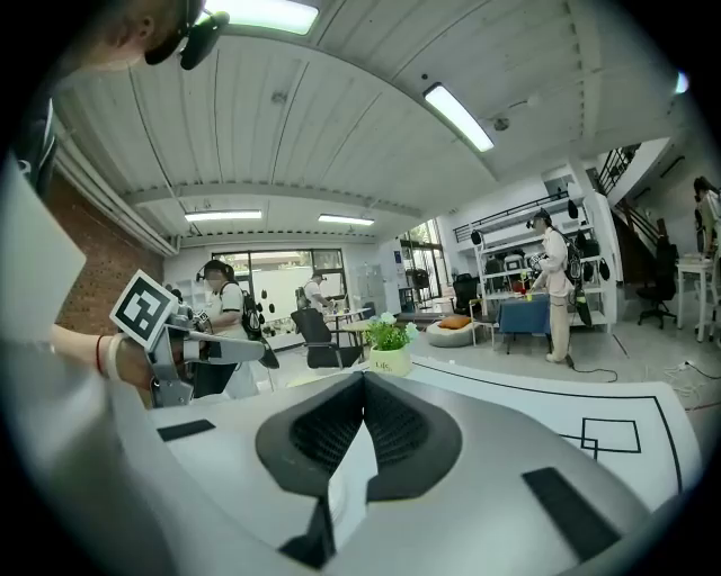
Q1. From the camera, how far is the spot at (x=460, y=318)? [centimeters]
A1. 262.4

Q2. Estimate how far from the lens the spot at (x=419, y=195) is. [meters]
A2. 3.138

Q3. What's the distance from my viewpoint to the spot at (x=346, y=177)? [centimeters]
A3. 237.3

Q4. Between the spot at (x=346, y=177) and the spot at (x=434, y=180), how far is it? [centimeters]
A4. 159.3

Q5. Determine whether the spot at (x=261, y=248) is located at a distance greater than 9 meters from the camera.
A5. No

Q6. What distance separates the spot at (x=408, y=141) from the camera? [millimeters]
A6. 1729

